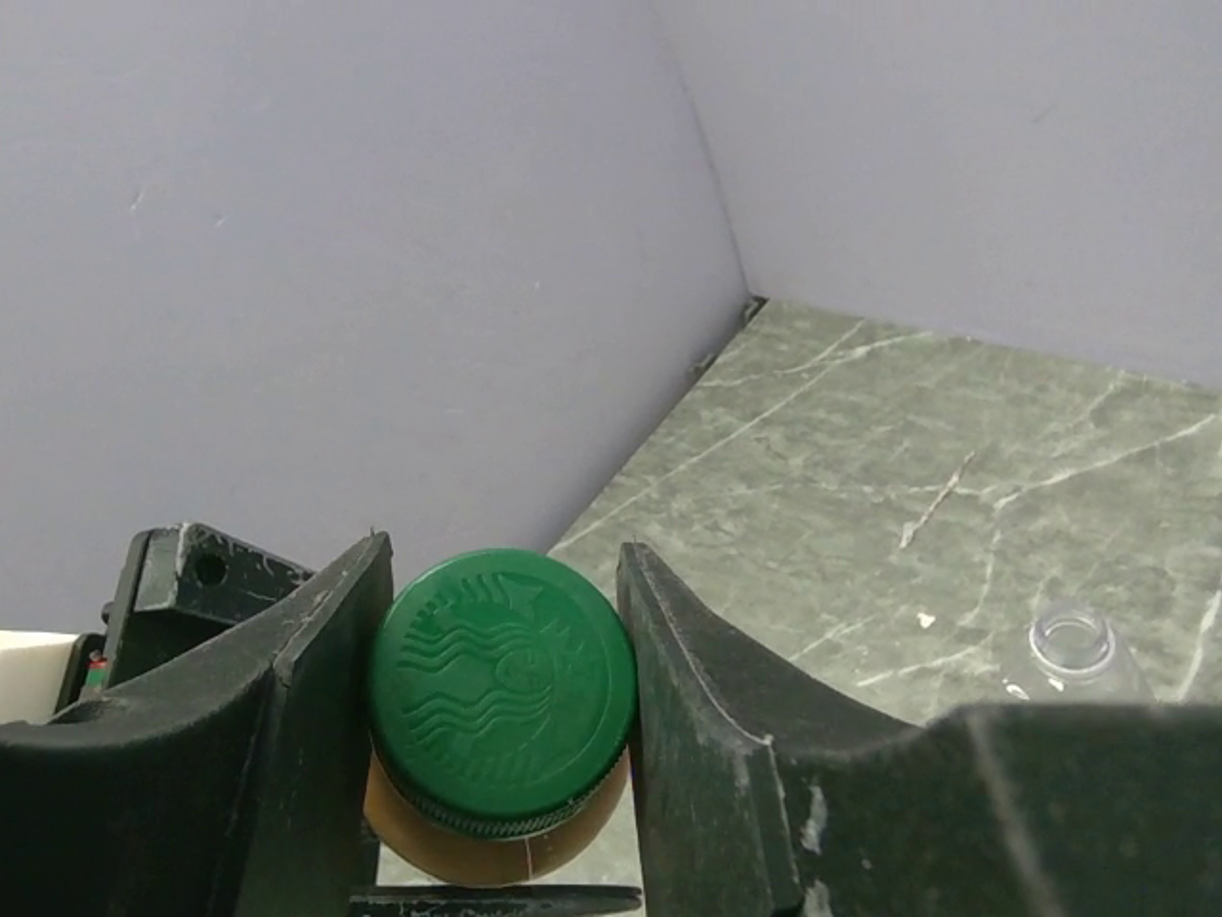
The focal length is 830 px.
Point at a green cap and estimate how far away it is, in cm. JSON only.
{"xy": [501, 663], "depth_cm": 11.4}
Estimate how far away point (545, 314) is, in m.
0.75
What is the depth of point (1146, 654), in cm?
51.5
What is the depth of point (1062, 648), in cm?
35.7
